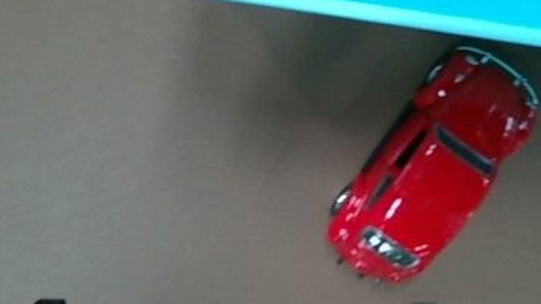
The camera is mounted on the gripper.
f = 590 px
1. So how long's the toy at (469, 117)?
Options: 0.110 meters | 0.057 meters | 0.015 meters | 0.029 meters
0.110 meters
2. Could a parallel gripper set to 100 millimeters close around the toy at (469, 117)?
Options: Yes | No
Yes
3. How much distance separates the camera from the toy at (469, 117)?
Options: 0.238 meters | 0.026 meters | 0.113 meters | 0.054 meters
0.238 meters
